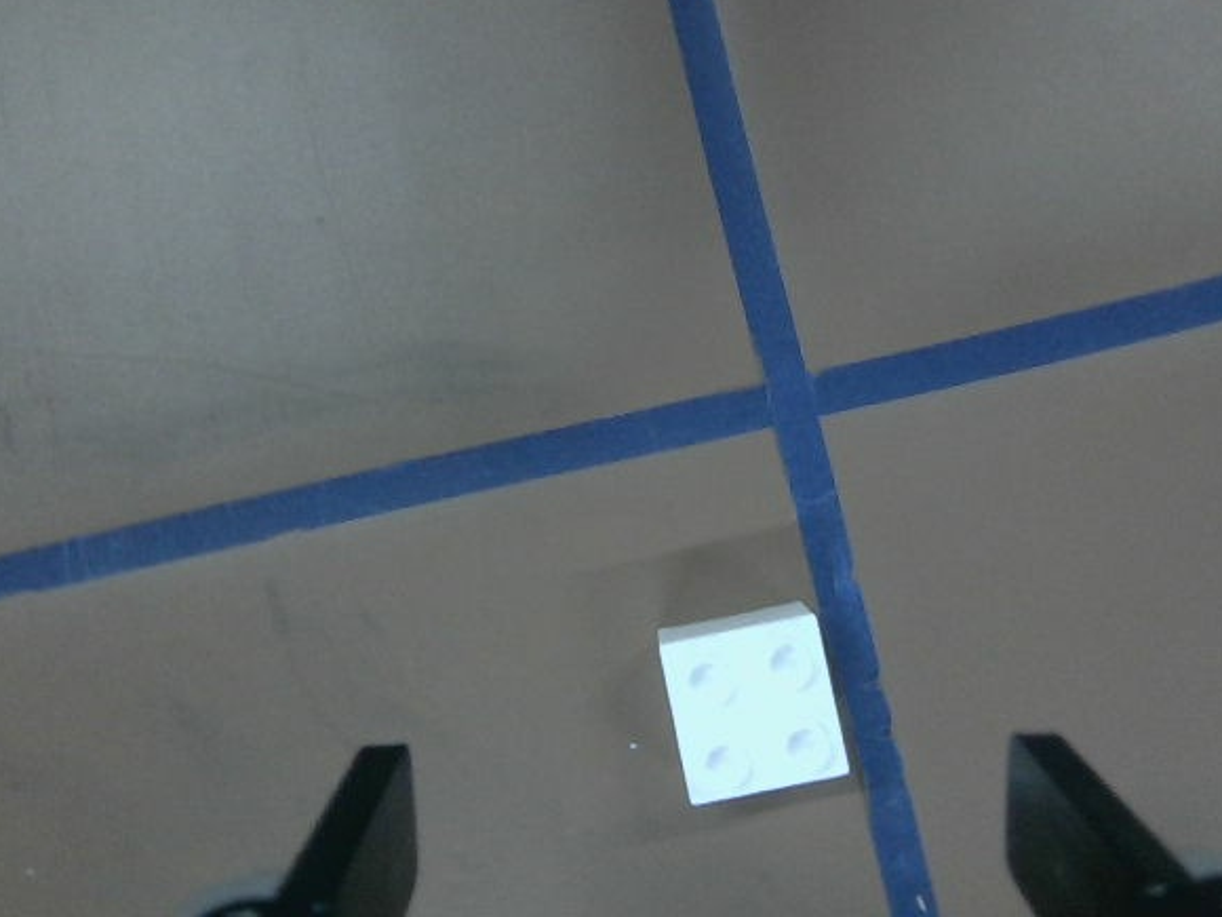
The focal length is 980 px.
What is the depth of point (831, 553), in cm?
21.7
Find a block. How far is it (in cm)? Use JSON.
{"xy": [746, 675], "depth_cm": 19.5}
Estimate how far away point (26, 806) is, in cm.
21.3
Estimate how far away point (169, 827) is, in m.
0.213
